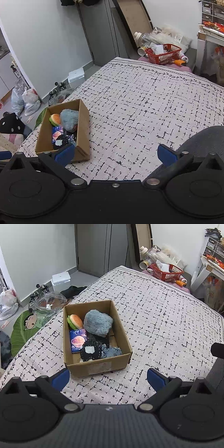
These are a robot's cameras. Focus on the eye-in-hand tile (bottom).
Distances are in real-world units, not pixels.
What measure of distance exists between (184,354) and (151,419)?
42.0 centimetres

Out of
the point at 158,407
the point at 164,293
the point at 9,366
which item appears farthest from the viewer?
the point at 164,293

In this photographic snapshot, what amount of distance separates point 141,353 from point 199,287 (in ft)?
3.178

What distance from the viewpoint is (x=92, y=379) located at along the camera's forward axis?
0.344 m

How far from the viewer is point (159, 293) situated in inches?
23.36

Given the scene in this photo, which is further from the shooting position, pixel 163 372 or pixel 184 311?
pixel 184 311

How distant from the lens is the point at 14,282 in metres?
0.902

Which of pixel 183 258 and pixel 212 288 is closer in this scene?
pixel 212 288

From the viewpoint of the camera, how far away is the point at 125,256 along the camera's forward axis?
1.168m

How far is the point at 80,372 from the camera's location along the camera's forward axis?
0.299 m

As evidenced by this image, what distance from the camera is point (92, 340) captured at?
0.378 meters

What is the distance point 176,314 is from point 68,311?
44.5 cm

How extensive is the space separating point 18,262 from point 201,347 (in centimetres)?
149.8

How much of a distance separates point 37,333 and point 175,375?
0.488m

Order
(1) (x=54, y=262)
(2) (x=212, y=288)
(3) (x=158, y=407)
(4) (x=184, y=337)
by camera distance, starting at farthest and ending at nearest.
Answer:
(1) (x=54, y=262) > (2) (x=212, y=288) > (4) (x=184, y=337) > (3) (x=158, y=407)

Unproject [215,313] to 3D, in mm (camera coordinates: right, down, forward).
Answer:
(604, -139, 565)

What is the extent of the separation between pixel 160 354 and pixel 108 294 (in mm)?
347

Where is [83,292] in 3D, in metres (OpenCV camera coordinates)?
(-0.134, -0.204, 0.567)

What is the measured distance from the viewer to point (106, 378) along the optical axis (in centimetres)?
34.9

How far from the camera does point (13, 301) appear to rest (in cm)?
99.3

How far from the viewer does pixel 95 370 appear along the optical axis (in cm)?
31.0

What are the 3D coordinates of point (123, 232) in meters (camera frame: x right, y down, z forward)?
(0.124, -1.019, 0.963)

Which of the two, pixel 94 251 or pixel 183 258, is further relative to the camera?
pixel 94 251
